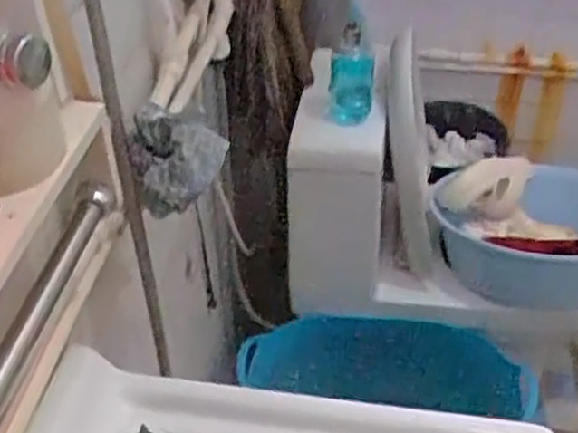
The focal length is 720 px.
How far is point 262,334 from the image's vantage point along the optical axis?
1.414m

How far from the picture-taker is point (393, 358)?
1478 millimetres

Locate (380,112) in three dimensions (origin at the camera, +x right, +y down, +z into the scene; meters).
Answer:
(0.164, -0.186, 1.278)

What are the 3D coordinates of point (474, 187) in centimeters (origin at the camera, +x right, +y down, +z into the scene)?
(37.2, -5.9, 143.0)

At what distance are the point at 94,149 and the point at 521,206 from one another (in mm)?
1086

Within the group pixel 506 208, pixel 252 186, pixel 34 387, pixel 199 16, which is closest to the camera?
pixel 34 387

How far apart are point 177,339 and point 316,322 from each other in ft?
0.897

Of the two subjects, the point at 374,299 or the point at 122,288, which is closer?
the point at 122,288

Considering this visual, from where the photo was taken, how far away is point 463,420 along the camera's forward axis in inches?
26.71

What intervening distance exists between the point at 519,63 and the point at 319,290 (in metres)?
0.783

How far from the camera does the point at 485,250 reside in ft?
4.222

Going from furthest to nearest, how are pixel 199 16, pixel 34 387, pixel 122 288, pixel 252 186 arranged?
pixel 252 186 > pixel 199 16 > pixel 122 288 > pixel 34 387

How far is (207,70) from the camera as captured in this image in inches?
45.77

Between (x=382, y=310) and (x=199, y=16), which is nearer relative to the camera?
(x=199, y=16)

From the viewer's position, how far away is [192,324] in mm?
1357

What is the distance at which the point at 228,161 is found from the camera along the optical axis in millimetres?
1253

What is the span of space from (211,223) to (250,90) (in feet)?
0.842

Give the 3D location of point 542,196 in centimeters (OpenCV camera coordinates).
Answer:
(51.2, -4.1, 143.9)

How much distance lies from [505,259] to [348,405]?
2.228 ft

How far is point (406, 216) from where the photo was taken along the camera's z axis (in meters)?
1.346

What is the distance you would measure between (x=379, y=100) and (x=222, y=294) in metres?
0.464

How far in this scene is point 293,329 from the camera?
56.03 inches

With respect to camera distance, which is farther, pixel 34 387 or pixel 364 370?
pixel 364 370
